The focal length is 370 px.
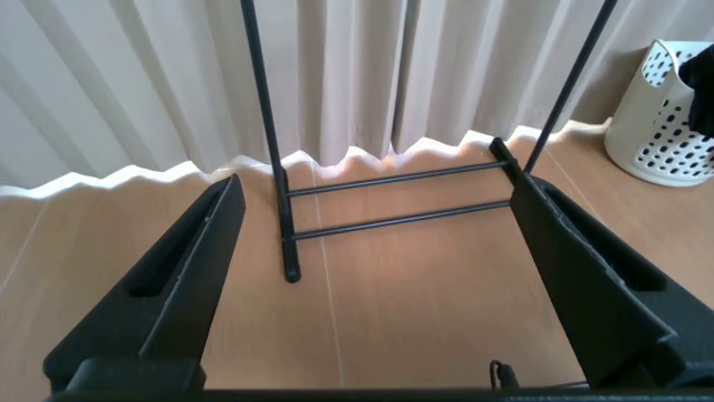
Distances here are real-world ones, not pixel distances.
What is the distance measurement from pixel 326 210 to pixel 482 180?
0.52 m

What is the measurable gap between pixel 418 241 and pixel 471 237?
152 millimetres

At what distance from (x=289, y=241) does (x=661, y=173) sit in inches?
45.64

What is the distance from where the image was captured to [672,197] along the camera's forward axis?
1.15 m

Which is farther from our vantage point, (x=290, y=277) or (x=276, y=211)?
(x=276, y=211)

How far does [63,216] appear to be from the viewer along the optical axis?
43.68 inches

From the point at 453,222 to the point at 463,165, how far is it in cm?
26.4

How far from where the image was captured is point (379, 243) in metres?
1.03

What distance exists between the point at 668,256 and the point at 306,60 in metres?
1.12

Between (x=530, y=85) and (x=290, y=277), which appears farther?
(x=530, y=85)

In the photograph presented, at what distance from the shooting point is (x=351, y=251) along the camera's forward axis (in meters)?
1.01

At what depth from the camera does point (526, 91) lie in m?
1.14

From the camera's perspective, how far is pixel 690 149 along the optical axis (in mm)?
1041

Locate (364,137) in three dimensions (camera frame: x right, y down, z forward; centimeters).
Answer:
(3.5, -19.8, 119.1)

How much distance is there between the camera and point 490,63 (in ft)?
3.67

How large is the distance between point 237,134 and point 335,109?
32.2 centimetres

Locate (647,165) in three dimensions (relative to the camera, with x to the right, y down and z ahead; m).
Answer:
(0.926, -0.103, 1.141)

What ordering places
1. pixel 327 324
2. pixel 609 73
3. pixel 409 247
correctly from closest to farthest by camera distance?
pixel 327 324, pixel 409 247, pixel 609 73

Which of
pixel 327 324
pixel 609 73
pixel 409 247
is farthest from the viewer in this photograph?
pixel 609 73

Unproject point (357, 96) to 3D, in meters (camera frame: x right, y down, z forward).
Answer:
(0.012, -0.302, 1.084)

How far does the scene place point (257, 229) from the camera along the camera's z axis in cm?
106.6

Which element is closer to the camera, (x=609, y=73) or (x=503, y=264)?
(x=503, y=264)

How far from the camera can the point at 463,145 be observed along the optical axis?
1303mm
